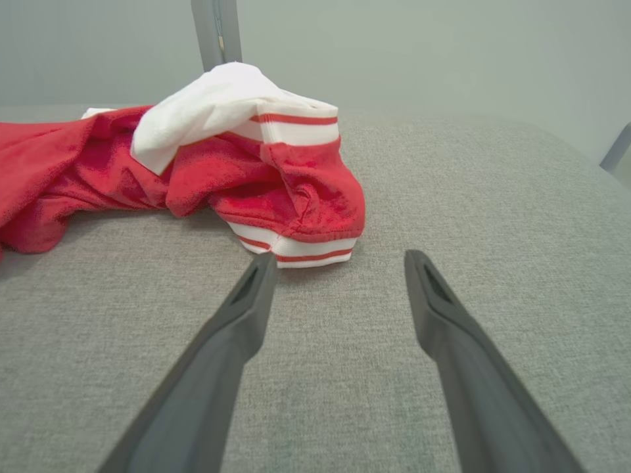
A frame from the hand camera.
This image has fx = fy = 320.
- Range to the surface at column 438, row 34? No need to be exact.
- That's 0.60 m.
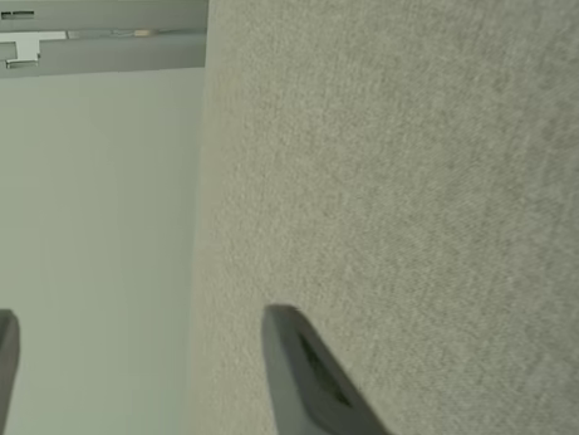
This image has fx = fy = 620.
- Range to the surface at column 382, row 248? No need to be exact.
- That's 0.21 m.
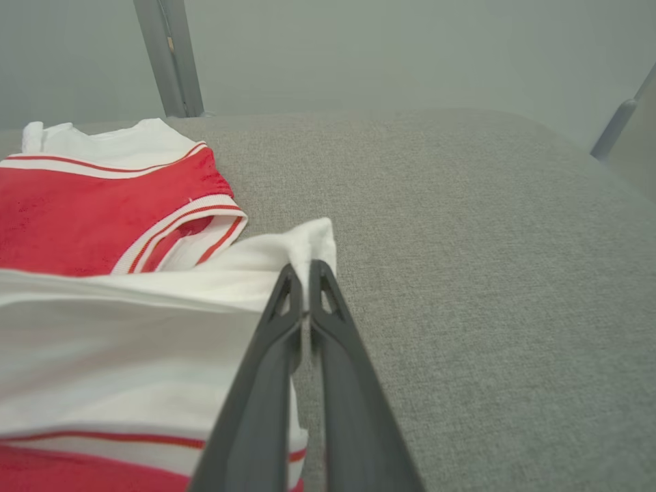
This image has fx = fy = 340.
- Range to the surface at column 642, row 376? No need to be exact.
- That's 0.17 m.
